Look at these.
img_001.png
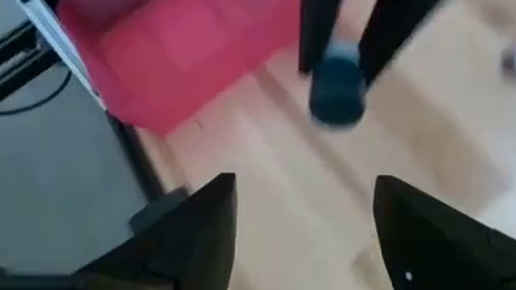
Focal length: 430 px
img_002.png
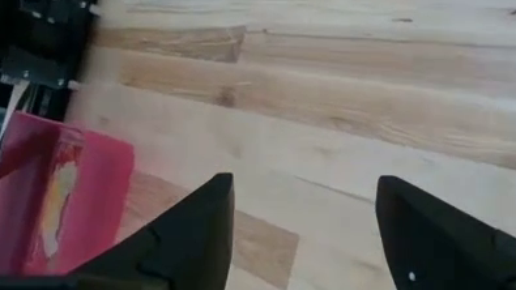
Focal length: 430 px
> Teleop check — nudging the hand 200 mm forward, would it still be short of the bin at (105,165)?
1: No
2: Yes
2
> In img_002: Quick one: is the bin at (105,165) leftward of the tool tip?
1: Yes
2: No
1
